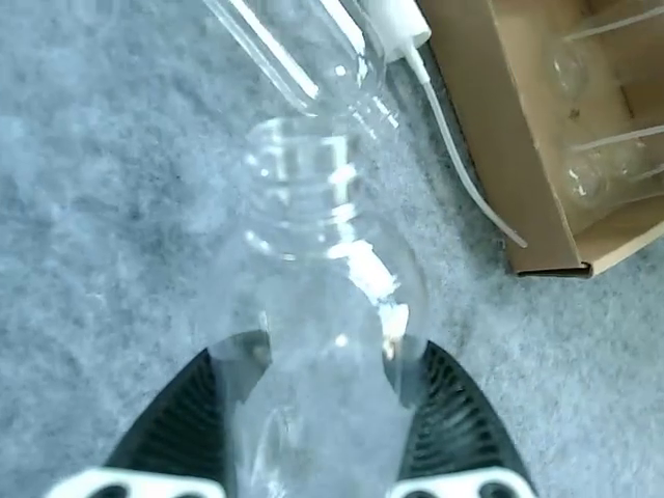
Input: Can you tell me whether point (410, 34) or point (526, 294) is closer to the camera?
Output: point (410, 34)
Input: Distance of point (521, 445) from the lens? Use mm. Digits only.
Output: 222
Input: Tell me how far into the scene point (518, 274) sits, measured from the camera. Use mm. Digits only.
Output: 231
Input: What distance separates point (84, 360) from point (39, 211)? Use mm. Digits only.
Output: 47
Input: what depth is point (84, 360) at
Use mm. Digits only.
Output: 143
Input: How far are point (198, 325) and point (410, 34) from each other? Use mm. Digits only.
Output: 145
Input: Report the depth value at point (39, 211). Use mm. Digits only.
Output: 142
